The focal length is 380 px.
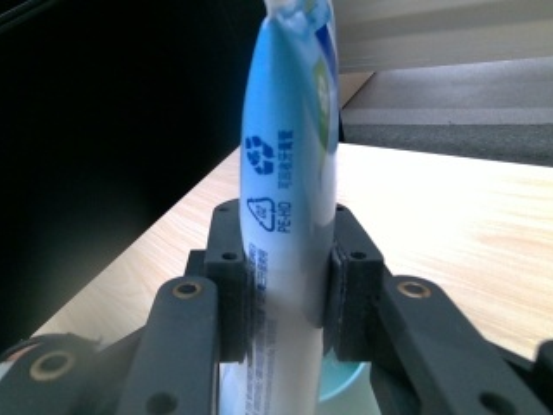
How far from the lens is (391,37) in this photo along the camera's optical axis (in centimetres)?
147.5

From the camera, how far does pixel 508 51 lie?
1288 mm

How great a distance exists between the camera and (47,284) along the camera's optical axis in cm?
112.6

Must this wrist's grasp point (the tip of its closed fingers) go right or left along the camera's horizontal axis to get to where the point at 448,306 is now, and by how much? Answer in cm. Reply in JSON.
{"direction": "right", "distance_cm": 3.1}

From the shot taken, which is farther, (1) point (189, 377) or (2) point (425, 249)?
(2) point (425, 249)

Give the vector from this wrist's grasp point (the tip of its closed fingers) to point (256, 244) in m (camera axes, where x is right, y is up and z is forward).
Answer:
(-0.003, -0.001, -0.036)

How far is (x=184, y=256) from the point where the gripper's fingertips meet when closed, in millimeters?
423

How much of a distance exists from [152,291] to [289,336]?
438 millimetres

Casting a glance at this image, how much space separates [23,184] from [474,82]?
179.5 centimetres

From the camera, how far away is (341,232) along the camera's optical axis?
8.9 cm

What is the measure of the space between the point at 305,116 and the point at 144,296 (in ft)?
1.528

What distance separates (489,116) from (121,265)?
1486 millimetres

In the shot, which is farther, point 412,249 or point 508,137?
point 508,137

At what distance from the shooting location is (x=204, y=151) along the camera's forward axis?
1432 millimetres

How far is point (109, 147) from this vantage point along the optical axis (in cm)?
117.6

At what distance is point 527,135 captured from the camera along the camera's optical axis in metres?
1.362

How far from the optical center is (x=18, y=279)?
41.97 inches

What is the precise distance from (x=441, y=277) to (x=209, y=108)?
1214mm

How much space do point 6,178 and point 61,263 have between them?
309mm

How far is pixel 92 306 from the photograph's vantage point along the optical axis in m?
0.501

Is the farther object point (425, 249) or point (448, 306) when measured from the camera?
point (425, 249)

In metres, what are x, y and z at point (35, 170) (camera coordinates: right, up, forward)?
(-0.706, 0.109, 1.040)

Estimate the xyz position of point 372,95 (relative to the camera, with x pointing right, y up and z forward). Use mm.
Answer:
(486, 571, 1967)

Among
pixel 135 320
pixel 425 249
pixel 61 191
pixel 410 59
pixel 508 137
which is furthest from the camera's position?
pixel 410 59

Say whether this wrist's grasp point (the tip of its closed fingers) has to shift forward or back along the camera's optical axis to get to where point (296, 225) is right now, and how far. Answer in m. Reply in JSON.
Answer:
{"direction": "back", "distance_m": 0.038}

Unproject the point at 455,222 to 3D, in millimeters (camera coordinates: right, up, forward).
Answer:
(177, -15, 389)

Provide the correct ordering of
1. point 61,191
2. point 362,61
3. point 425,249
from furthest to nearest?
point 362,61, point 61,191, point 425,249
